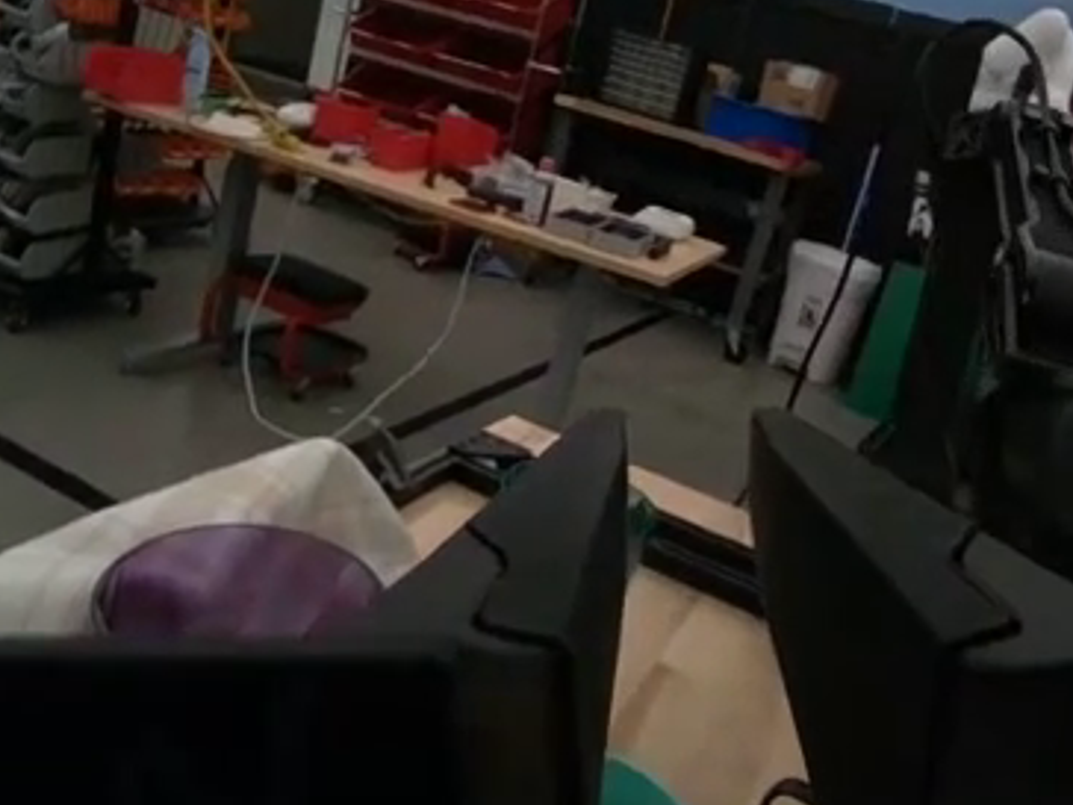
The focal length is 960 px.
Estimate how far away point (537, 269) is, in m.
5.104
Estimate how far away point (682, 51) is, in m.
4.960
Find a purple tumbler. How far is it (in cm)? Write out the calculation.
Location: (219, 582)
Edges: (98, 582), (378, 582)
Size in the image = 378 - 98 = 280 px
Real size ≈ 9.1 cm
Depth = focal length × real size / size in the image = 960 × 9.1 / 280 = 31.2 cm
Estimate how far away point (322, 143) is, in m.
2.883
